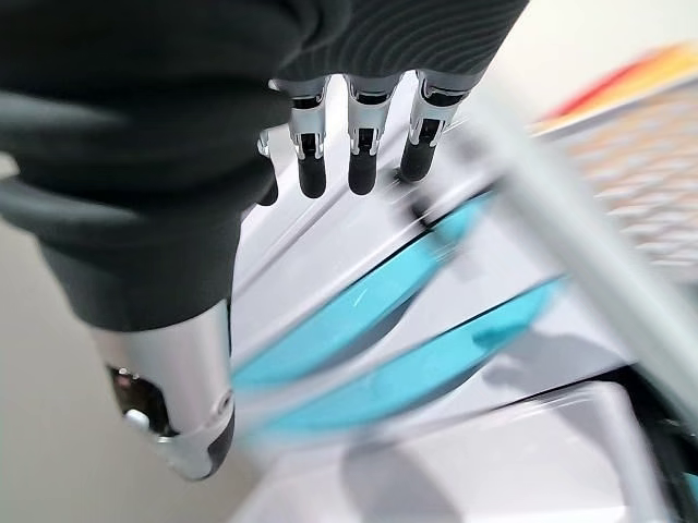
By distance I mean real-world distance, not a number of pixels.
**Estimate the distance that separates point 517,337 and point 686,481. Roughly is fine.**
0.16 metres.

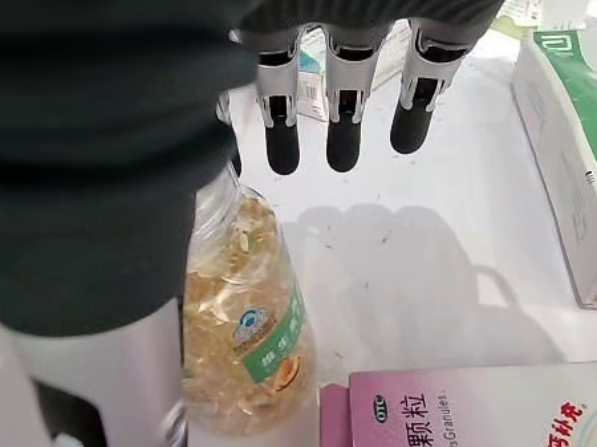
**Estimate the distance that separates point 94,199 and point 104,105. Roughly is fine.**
0.01 metres.

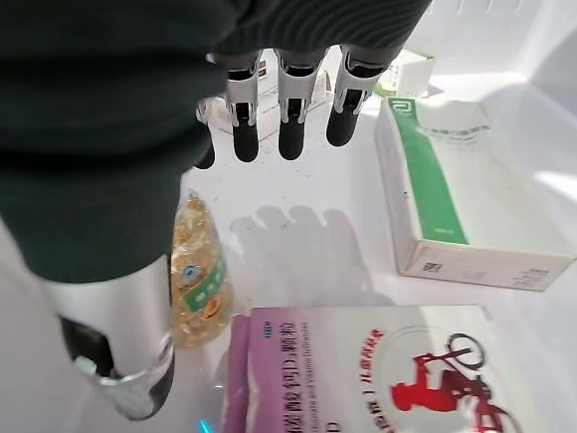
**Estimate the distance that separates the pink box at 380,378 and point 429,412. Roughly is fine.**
0.02 metres.

